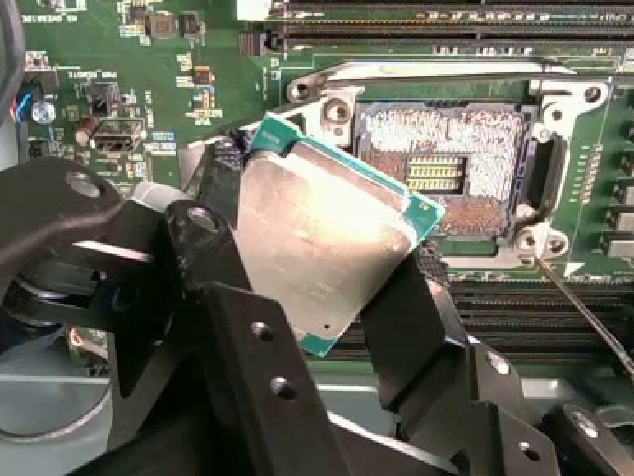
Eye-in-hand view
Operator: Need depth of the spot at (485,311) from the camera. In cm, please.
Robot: Looks like 25.8 centimetres.
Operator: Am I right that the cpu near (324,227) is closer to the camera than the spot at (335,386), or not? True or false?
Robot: True
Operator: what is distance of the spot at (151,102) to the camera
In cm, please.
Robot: Roughly 21.6 centimetres.
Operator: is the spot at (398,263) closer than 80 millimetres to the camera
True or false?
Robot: False
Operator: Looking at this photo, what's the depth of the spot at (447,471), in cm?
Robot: Maybe 9.2 centimetres.
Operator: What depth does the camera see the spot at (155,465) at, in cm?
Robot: Its depth is about 6.8 centimetres.
